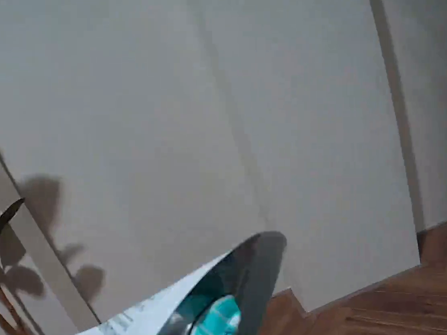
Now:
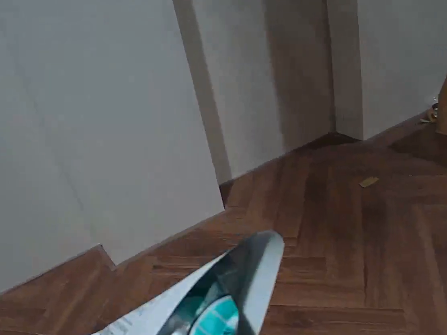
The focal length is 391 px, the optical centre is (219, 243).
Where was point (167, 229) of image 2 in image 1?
[359, 280]
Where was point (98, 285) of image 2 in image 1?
[289, 332]
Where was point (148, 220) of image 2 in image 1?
[342, 270]
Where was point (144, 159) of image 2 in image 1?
[345, 212]
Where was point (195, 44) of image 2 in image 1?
[397, 95]
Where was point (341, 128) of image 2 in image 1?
out of view
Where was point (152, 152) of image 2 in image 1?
[352, 204]
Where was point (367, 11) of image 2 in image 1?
out of view
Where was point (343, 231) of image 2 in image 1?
out of view
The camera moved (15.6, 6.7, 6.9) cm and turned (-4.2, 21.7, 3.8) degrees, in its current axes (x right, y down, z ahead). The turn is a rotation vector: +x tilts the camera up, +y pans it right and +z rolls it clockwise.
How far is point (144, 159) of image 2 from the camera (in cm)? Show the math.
Match in image 1: (345, 212)
Lens distortion: small
Corrected for the turn = (345, 212) rotated by (4.2, -21.7, -3.8) degrees = (190, 182)
Disparity in x = 190 - 144 = 46 px
Pixels from centre = 190 - 219 = -29 px
Depth = (focal length × move right - pixels from centre × move ahead) / disparity = (391 × 15.6 - (-29) × 6.9) / 46 = (6099.6 - (-200.1)) / 46 = 6299.7 / 46 = 136.9 cm
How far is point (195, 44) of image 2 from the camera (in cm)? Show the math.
Match in image 1: (397, 95)
Lens distortion: too large to triangulate
Depth ≈ 144.8 cm
